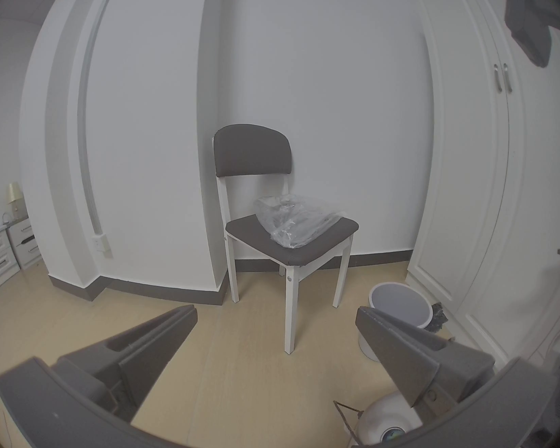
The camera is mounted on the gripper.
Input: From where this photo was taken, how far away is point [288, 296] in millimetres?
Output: 471 mm
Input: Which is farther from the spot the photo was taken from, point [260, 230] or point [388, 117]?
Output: point [388, 117]
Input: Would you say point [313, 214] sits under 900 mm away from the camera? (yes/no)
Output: yes
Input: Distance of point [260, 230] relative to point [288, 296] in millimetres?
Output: 215 mm
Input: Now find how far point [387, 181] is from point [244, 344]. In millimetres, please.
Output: 1104 mm
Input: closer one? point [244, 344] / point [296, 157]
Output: point [244, 344]
